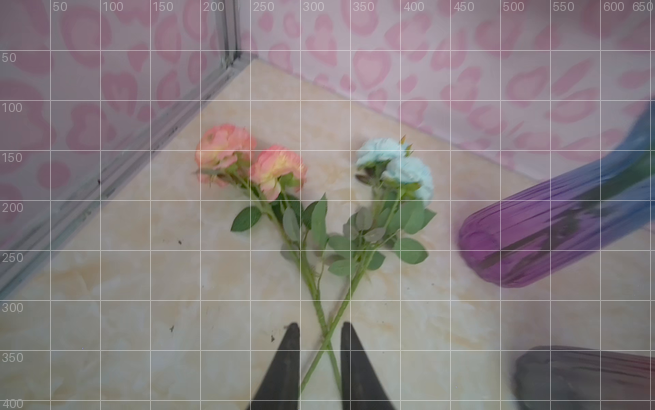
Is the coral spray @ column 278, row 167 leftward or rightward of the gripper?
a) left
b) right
a
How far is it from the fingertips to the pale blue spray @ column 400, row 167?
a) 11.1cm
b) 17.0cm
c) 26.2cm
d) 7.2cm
c
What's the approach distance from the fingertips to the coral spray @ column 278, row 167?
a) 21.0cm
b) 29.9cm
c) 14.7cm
a
